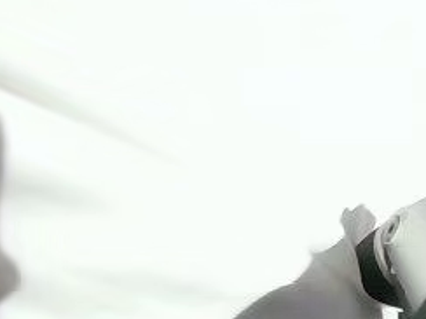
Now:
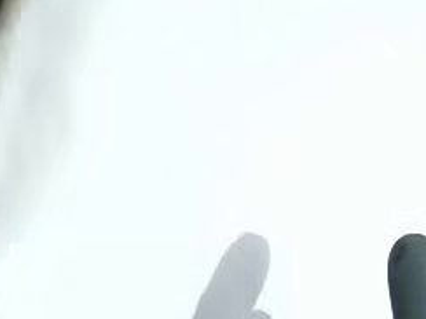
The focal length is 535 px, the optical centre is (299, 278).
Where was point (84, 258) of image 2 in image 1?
out of view
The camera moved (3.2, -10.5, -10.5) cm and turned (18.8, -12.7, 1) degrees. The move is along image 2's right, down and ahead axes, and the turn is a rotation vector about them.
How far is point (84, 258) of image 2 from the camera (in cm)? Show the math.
In image 1: out of view, so can't triangulate
Depth ≈ 22.3 cm
